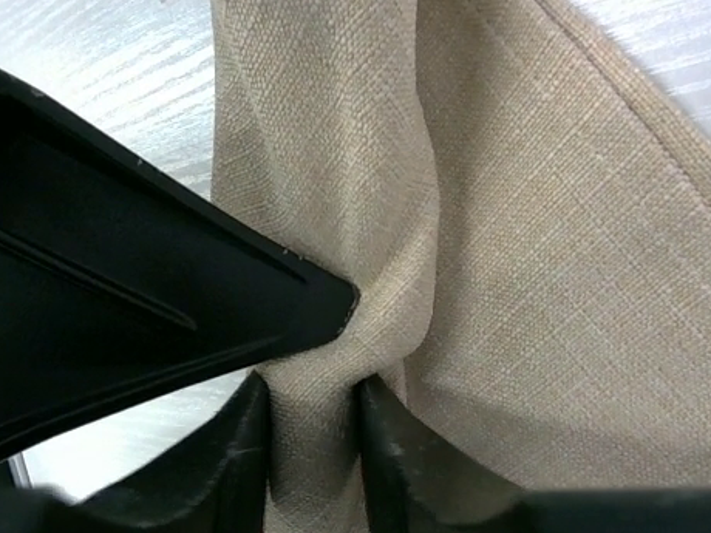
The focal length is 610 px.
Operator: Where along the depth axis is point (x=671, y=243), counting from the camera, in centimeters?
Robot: It's 11.3 centimeters away.
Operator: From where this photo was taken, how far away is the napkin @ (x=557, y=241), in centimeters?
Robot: Looks like 12.4 centimeters.
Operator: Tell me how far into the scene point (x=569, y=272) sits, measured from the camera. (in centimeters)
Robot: Somewhere near 12.4 centimeters.
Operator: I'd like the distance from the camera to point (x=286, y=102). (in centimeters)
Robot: Somewhere near 12.2 centimeters.
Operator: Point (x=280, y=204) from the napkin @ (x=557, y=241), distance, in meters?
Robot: It's about 0.058 meters.
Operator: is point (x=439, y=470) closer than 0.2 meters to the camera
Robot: Yes.
